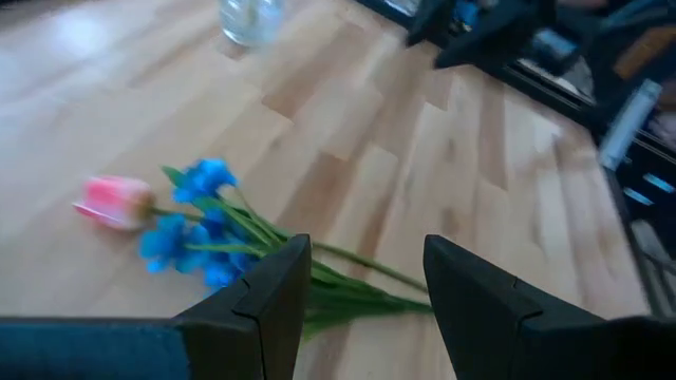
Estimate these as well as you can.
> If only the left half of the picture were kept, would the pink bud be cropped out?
no
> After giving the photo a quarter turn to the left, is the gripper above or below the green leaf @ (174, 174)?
above
